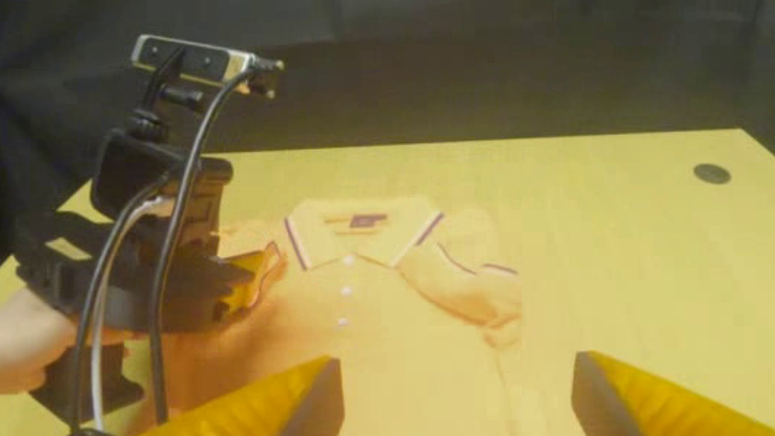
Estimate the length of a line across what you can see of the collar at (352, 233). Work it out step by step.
True span ≈ 15.3 cm
Edge pixels: (289, 236), (430, 230)
Span in pixels = √((430 - 289)² + (236 - 230)²) = 141 px
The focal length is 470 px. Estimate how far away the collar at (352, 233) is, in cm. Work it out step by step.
Depth = focal length · true span / span in pixels = 470 · 15.3 / 141 = 51.0 cm
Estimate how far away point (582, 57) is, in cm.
64.9
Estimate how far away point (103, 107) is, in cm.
66.7
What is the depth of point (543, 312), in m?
0.374
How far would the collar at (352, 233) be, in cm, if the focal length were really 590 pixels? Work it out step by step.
Depth = focal length · true span / span in pixels = 590 · 15.3 / 141 = 64.0 cm
